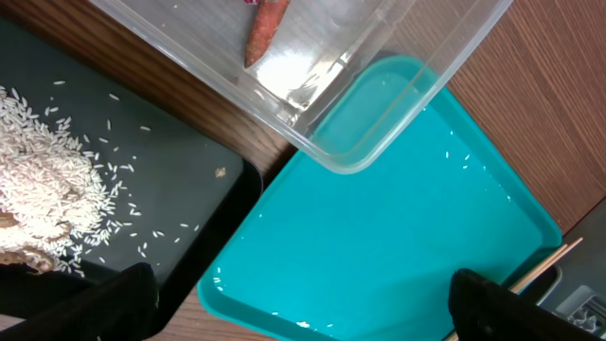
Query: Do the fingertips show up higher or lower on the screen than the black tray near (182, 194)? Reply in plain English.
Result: In the shot, the fingertips appear lower than the black tray near (182, 194).
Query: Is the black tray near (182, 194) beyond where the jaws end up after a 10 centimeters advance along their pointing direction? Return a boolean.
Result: True
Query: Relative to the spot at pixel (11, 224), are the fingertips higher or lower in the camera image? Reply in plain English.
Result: In the camera image, the fingertips appear lower than the spot at pixel (11, 224).
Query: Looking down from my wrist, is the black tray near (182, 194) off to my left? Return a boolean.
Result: True
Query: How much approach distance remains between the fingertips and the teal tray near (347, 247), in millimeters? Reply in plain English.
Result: Looking down the gripper's axis, the fingertips are behind the teal tray near (347, 247) by 190 millimeters.
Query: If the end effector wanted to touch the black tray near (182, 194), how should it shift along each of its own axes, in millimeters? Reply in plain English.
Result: In the tool frame, the offset from the fingertips to the black tray near (182, 194) is 101 millimeters to the left, 57 millimeters down and 149 millimeters forward.
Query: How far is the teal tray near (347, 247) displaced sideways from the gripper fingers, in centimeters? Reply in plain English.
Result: Lining my fingers up with the teal tray near (347, 247) takes a sideways move of 4.7 centimeters to the right.
